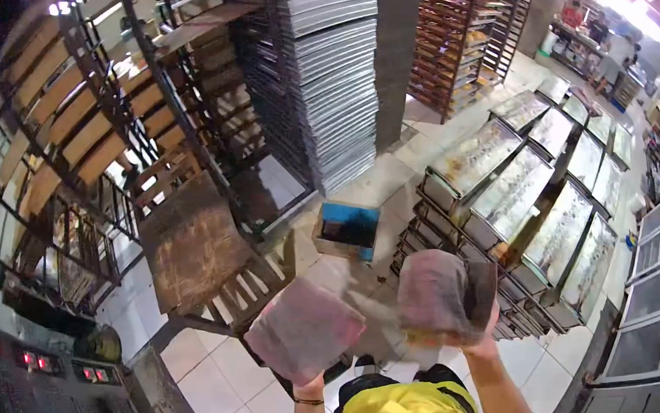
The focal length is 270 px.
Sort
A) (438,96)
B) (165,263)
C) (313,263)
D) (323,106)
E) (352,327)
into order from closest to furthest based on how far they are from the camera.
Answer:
(352,327) < (165,263) < (323,106) < (313,263) < (438,96)

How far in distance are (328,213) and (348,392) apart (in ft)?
3.47

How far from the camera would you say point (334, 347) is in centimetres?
36.4

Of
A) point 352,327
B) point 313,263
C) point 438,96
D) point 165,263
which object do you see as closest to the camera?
point 352,327

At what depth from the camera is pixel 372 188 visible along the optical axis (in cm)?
194.9

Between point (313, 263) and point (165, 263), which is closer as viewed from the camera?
point (165, 263)

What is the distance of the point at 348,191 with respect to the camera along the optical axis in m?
1.95

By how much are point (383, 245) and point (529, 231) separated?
97.2 centimetres

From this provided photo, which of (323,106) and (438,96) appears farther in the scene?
(438,96)

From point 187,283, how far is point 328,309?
765 mm

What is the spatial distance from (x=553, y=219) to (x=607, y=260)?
269 mm

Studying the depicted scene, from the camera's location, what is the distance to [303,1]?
768 millimetres

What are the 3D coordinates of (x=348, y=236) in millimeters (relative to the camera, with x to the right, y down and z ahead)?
(109, 176, 1539)

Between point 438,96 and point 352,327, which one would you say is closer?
point 352,327

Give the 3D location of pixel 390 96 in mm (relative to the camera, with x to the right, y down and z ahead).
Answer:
(408, -783, 1729)

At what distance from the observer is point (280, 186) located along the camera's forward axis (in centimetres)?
206.3

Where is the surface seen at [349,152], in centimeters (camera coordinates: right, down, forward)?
(11.4, -32.5, 158.5)

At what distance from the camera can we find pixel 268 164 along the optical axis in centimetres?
226.2

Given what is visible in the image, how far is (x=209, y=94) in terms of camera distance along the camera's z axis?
1.61 meters

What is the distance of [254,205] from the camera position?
1985 millimetres

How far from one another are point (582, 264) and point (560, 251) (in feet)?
0.34

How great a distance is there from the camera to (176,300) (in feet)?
2.88

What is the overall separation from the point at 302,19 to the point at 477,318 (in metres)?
1.09
